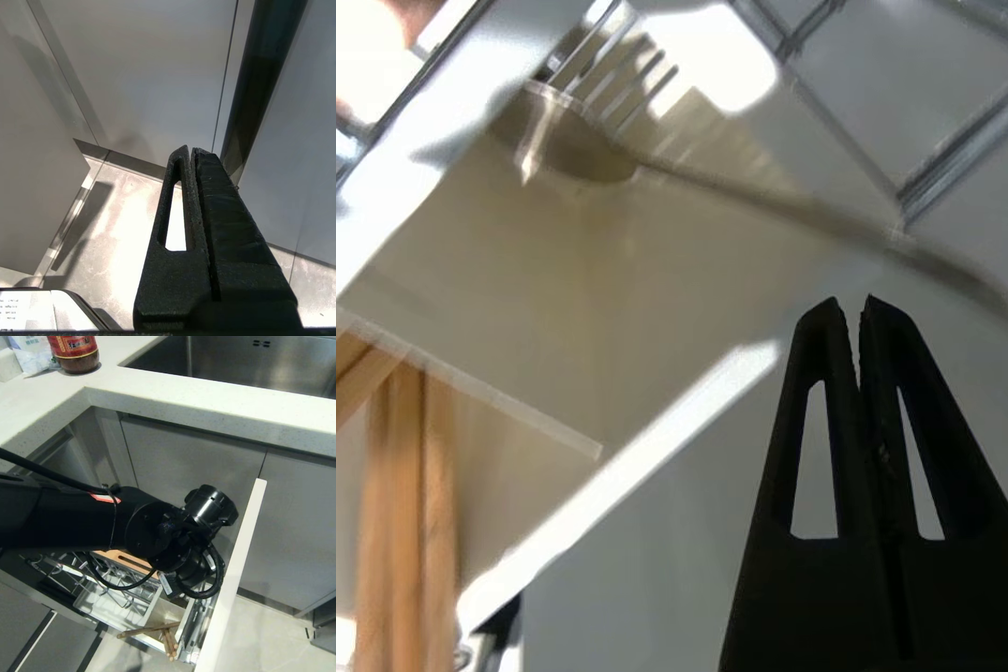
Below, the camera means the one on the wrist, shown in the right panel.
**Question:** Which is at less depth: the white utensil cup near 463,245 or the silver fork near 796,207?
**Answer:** Of the white utensil cup near 463,245 and the silver fork near 796,207, the shallower in depth is the silver fork.

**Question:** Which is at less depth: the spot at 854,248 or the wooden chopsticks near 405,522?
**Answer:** Of the spot at 854,248 and the wooden chopsticks near 405,522, the shallower in depth is the spot at 854,248.

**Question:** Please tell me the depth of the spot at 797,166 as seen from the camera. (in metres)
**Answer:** The spot at 797,166 is at a depth of 0.117 m.

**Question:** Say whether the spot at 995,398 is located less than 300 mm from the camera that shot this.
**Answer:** Yes.

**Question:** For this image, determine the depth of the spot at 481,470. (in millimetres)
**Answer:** The spot at 481,470 appears at a camera distance of 185 mm.

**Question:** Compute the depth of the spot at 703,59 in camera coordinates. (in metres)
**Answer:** In camera coordinates, the spot at 703,59 has a depth of 0.106 m.

